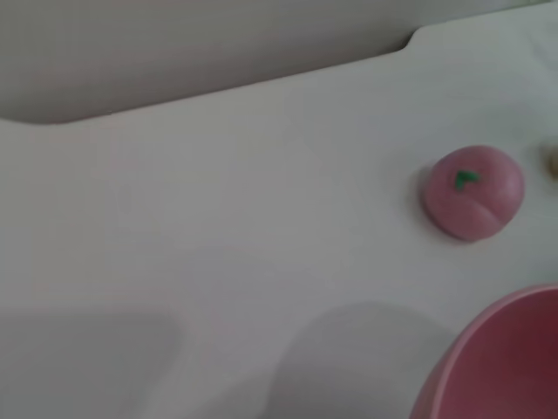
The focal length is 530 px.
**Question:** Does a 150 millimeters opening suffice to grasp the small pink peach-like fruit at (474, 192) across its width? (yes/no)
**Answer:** yes

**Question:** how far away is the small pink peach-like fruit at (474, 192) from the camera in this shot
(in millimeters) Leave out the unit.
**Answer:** 347

